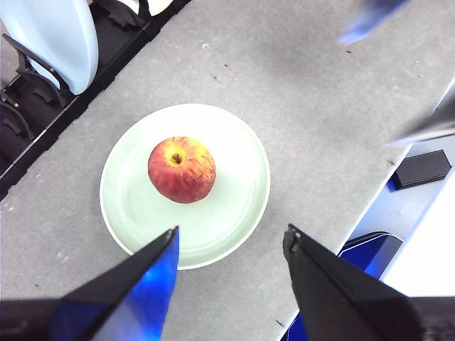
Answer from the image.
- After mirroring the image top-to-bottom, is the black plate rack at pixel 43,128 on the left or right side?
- left
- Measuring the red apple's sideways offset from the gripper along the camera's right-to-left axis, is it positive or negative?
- positive
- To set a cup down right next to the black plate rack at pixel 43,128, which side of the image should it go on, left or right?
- left
